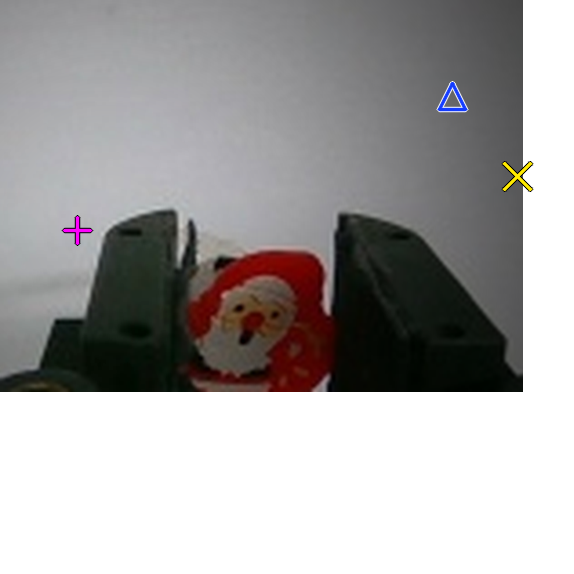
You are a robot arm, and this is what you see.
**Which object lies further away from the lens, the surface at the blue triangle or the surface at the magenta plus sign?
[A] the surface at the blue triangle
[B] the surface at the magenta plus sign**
A

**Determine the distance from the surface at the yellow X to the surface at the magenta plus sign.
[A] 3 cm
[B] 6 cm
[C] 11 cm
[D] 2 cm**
C

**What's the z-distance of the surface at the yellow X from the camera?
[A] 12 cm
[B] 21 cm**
B

